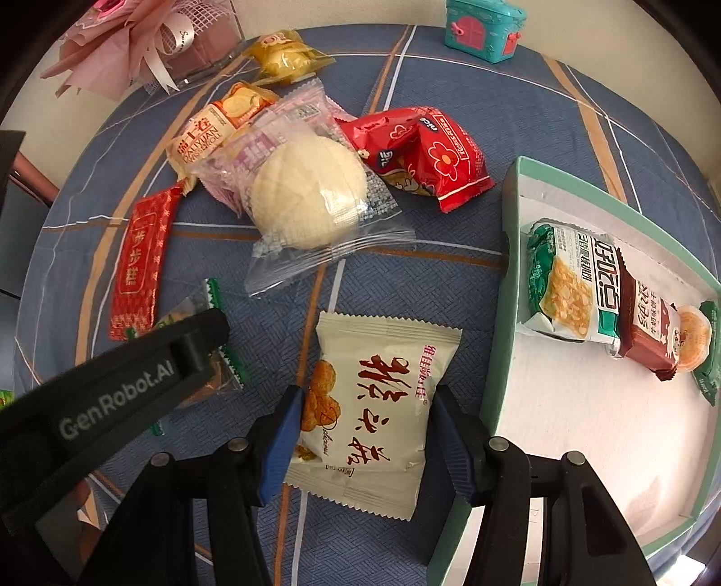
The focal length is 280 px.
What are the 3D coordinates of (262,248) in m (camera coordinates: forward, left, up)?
(0.111, 0.045, 0.030)

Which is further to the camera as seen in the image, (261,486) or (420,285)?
(420,285)

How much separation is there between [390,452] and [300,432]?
0.125 feet

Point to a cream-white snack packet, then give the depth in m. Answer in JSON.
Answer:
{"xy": [374, 406], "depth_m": 0.108}

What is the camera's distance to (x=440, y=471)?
4.44 inches

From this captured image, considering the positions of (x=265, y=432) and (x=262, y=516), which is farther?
(x=262, y=516)

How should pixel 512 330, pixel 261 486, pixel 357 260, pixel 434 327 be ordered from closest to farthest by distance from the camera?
pixel 261 486 → pixel 512 330 → pixel 434 327 → pixel 357 260

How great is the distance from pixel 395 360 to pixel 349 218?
0.062m

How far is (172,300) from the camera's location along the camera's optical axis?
145 millimetres

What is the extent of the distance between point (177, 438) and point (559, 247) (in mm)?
229

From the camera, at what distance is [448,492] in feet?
0.361

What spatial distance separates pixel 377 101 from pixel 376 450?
23.1 cm

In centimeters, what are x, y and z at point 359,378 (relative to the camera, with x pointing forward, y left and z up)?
(11.1, 0.2, -2.5)

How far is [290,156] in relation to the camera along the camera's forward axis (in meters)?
0.104

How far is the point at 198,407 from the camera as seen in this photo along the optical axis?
12.9 centimetres

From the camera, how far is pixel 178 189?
0.150 meters

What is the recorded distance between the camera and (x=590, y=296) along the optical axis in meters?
0.096

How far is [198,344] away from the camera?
68 mm
